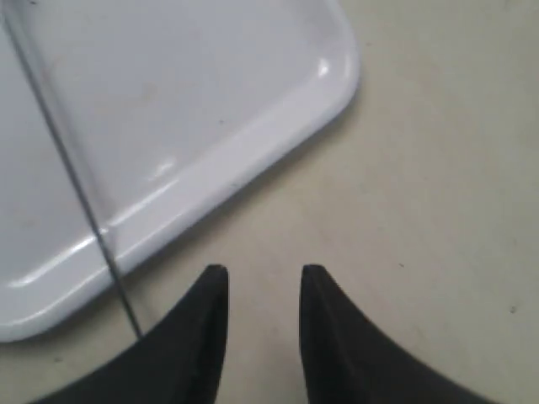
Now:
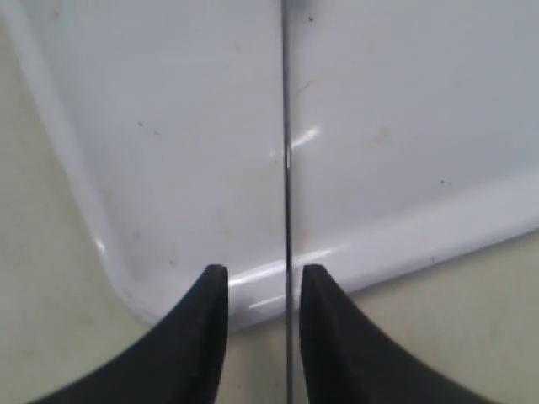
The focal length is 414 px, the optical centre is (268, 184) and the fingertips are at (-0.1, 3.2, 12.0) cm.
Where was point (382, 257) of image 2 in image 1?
[189, 196]
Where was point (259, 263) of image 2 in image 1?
[69, 243]
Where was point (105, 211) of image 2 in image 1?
out of view
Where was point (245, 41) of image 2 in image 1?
out of view
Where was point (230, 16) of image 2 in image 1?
out of view
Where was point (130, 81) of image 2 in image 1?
out of view
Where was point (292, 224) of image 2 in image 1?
[87, 195]
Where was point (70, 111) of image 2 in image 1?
out of view
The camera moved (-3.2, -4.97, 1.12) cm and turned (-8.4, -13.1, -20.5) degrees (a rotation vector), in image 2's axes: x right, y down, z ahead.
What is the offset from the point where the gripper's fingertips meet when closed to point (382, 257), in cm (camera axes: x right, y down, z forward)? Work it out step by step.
In image 1: (189, 196)
Lens distortion: small
With the camera's turn undone = (189, 196) rotated by (8.4, 13.1, 20.5) degrees = (294, 125)
Disparity in y = 125 - 257 = -132 px
Pixels from centre = 125 - 184 = -59 px
Depth = (focal length * move down - pixels from centre * move ahead) / disparity = (414 * (-4.97) - (-59) * 1.12) / (-132) = (-2057.58 - (-66.08)) / (-132) = -1991.5 / (-132) = 15.1 cm
Right of the camera = (x - centre x) * depth / focal length = (382 - 268) * 15.1 / 414 = 4.2 cm
Down from the camera = (y - centre y) * depth / focal length = (257 - 184) * 15.1 / 414 = 2.7 cm
Offset = (right, down, depth) - fingertips = (4.2, 2.7, 15.1) - (-0.1, 3.2, 12.0) = (4.3, -0.5, 3.1) cm
Between the fingers? no
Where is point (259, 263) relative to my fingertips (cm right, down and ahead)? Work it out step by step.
In image 1: (69, 243)
Lens distortion: small
With the camera's turn undone = (69, 243) rotated by (8.4, 13.1, 20.5) degrees = (177, 129)
Disparity in y = 129 - 263 = -134 px
Pixels from centre = 129 - 184 = -55 px
Depth = (focal length * move down - pixels from centre * move ahead) / disparity = (414 * (-4.97) - (-55) * 1.12) / (-134) = (-2057.58 - (-61.6)) / (-134) = -1995.98 / (-134) = 14.9 cm
Right of the camera = (x - centre x) * depth / focal length = (259 - 268) * 14.9 / 414 = -0.3 cm
Down from the camera = (y - centre y) * depth / focal length = (263 - 184) * 14.9 / 414 = 2.8 cm
Offset = (right, down, depth) - fingertips = (-0.3, 2.8, 14.9) - (-0.1, 3.2, 12.0) = (-0.2, -0.4, 2.9) cm
Between the fingers? no
